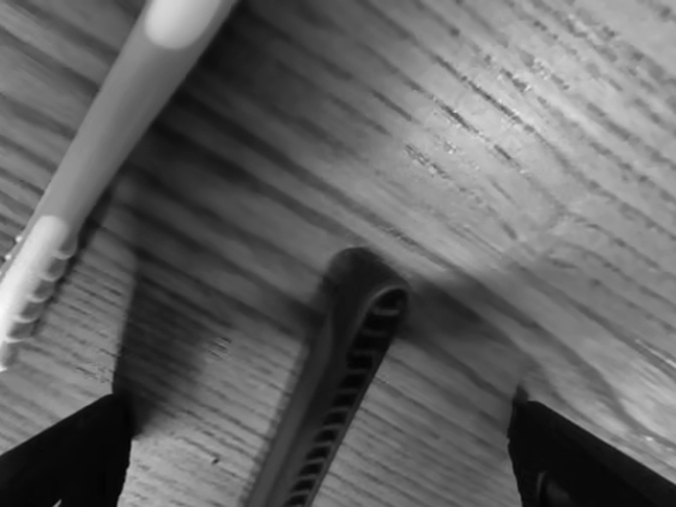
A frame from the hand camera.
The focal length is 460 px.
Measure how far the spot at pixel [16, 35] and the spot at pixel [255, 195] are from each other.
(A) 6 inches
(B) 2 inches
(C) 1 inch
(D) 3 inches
(B)
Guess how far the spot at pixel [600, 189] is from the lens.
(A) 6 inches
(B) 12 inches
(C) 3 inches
(C)
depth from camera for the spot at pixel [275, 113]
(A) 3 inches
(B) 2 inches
(A)
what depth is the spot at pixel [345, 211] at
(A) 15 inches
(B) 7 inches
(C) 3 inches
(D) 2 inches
(C)
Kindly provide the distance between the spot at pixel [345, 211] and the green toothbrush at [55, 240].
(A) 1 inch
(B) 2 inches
(B)
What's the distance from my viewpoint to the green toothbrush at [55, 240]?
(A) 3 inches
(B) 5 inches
(A)
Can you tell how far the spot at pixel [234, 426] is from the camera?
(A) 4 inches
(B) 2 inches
(A)
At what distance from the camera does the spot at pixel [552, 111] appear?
3 inches
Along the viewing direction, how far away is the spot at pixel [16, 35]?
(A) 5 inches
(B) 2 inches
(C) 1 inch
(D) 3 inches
(D)
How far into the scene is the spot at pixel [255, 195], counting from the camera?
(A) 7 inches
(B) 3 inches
(B)
